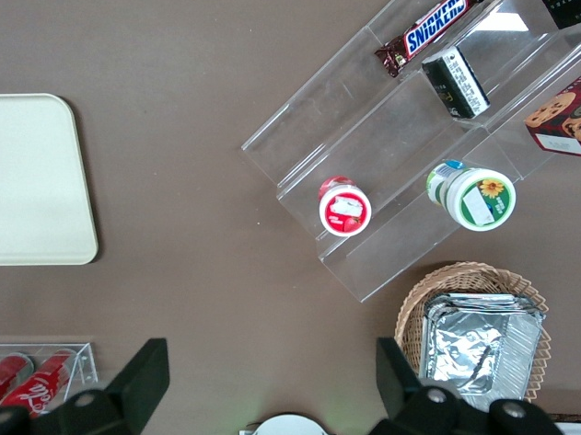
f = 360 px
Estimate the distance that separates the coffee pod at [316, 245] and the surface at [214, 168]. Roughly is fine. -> No coffee pod in view, so I can't say.
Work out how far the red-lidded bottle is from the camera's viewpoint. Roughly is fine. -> Roughly 37 cm.
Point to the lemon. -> I'd need a view that shows the lemon, and this one doesn't.
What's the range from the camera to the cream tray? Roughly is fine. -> Estimated at 55 cm.
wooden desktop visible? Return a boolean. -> False
